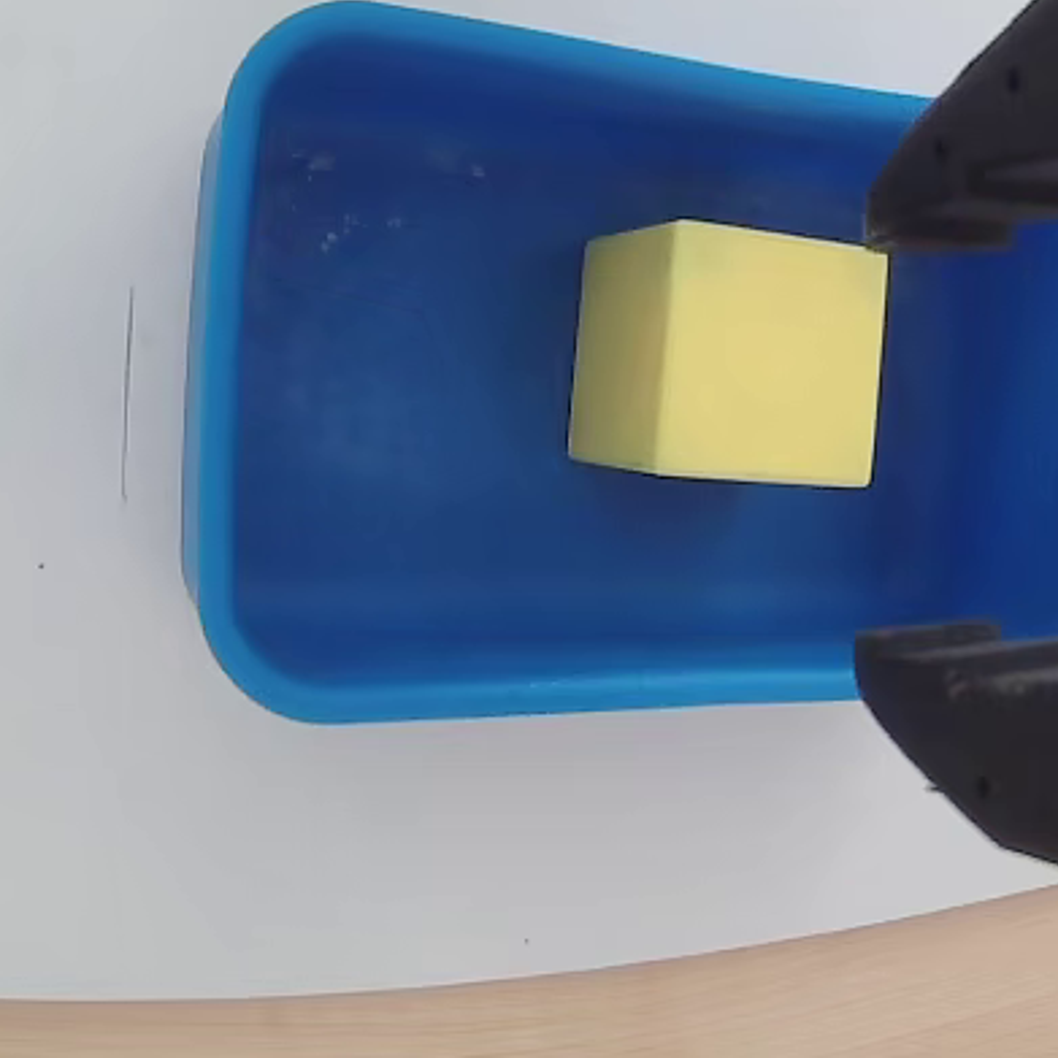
Query: Against the shallow glossy blue plastic bin at (288, 439), is the small matte yellow cube at (723, 355) positioned right or left in this shot?
Result: right
Query: Can you tell me if the small matte yellow cube at (723, 355) is too wide for a gripper that opens to 2 inches? Reply YES or NO.
Result: NO
